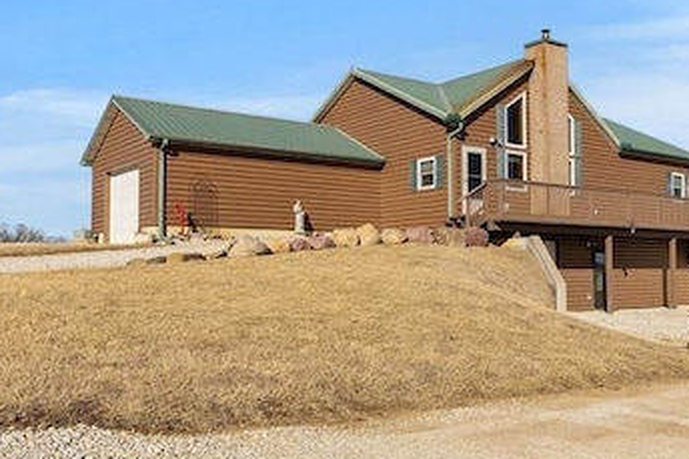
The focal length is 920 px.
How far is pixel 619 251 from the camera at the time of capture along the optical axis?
32.7 meters

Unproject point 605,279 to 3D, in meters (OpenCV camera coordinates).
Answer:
(9.02, 1.74, 31.27)

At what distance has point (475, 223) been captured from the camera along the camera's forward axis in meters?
27.4

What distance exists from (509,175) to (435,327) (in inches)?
619

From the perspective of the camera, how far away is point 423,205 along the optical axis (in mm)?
30049

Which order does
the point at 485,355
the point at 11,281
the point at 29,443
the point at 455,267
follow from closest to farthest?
the point at 29,443, the point at 485,355, the point at 11,281, the point at 455,267

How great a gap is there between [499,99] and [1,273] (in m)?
16.5

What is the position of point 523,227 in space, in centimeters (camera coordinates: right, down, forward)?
(543, -6, 2758)

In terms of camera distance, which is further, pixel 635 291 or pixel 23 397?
pixel 635 291

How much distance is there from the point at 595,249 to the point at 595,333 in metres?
14.7

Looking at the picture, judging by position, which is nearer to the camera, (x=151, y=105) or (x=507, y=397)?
(x=507, y=397)

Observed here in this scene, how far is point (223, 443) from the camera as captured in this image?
9362mm

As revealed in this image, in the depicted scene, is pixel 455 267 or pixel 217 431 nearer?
pixel 217 431

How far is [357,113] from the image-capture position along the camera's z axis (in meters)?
33.5

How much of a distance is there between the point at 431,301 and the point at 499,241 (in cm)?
1056

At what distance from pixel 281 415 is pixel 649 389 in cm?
578

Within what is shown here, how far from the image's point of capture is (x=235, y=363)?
12.3 m

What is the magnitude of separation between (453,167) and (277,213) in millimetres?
5827

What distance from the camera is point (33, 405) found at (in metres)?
10.0

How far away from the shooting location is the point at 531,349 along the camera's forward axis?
15053 mm

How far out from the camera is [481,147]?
2949 centimetres

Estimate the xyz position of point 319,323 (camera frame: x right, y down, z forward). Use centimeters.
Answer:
(-38, 150, 1502)

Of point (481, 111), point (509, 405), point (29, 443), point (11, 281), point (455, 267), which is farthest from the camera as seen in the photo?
point (481, 111)
